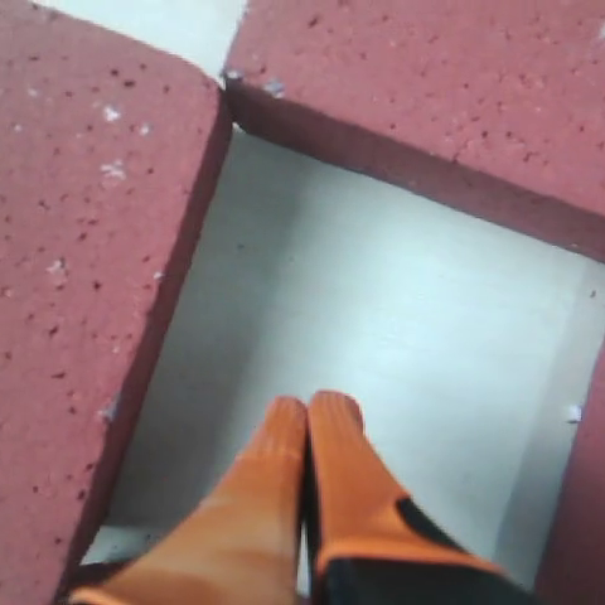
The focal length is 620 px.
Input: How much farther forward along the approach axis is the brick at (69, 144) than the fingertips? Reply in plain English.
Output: Looking down the gripper's axis, the fingertips are behind the brick at (69, 144) by 28 millimeters.
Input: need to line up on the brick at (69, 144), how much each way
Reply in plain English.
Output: You point straight at the brick at (69, 144) after moving 49 millimeters left and 53 millimeters up.
